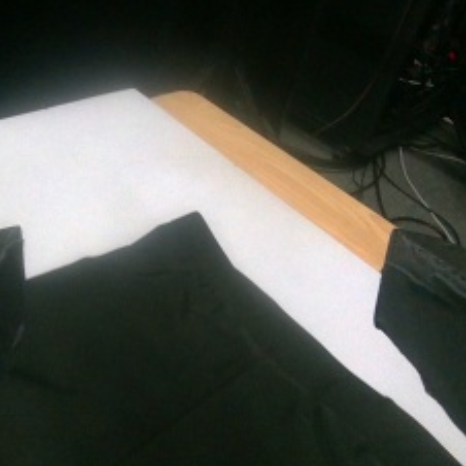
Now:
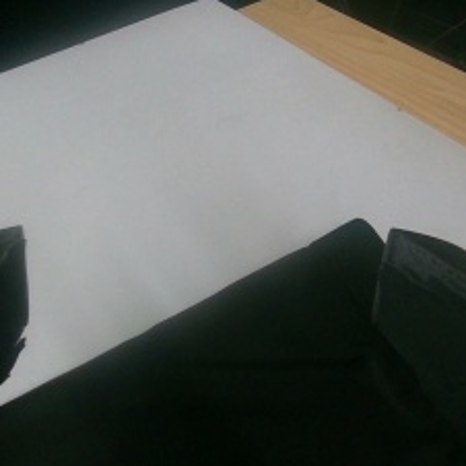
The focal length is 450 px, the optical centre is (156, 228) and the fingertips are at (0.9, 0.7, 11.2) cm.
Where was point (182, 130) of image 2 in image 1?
[107, 167]
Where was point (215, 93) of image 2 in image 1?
[129, 148]
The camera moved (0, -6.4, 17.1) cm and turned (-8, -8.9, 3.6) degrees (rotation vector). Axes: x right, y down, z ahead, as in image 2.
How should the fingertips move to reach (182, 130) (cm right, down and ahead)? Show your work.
Match in image 1: (107, 167)
Lens distortion: small
Without the rotation = (107, 167) rotated by (8, 8.9, -3.6) degrees = (171, 103)
Shift in y = 103 − 130 = -27 px
Pixels from centre = 103 − 228 = -125 px
Depth = (focal length × move down − pixels from centre × move ahead) ÷ shift = (450 × (-6.4) − (-125) × 17.1) ÷ (-27) = (-2880 − (-2137.5)) ÷ (-27) = -742.5 ÷ (-27) = 27.5 cm
Right of the camera = (x − centre x) × depth ÷ focal length = (182 − 156) × 27.5 ÷ 450 = 1.6 cm
Down from the camera = (y − centre y) × depth ÷ focal length = (130 − 228) × 27.5 ÷ 450 = -6.0 cm
Offset = (right, down, depth) − fingertips = (1.6, -6.0, 27.5) − (0.9, 0.7, 11.2) = (0.7, -6.7, 16.3) cm
Between the fingers? no
